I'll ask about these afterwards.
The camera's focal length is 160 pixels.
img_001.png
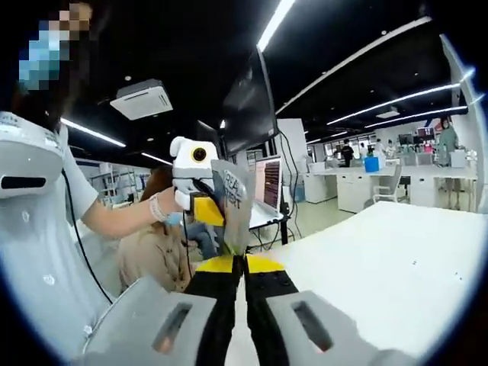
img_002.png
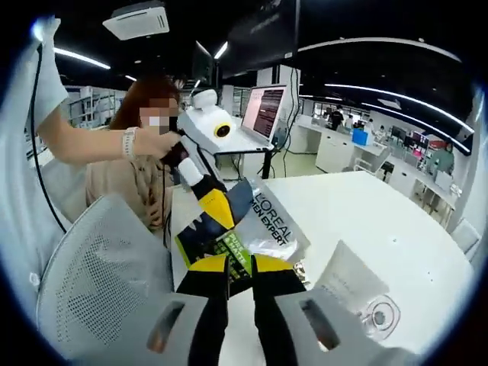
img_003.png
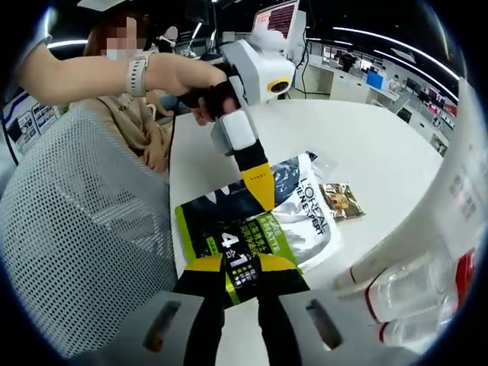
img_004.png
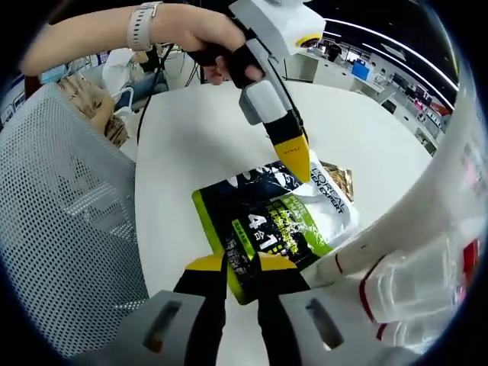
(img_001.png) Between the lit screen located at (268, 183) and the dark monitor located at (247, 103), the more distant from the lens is the lit screen.
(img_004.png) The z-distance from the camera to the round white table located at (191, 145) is 20.6 cm.
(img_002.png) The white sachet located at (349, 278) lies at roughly 8.7 cm from the camera.
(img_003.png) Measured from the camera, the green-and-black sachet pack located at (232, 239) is 14.4 cm away.
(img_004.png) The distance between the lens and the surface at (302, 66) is 257.1 cm.
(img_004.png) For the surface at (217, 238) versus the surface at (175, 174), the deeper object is the surface at (175, 174).
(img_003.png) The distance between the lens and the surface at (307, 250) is 13.4 cm.
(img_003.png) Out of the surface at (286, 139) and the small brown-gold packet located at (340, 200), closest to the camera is the small brown-gold packet located at (340, 200).
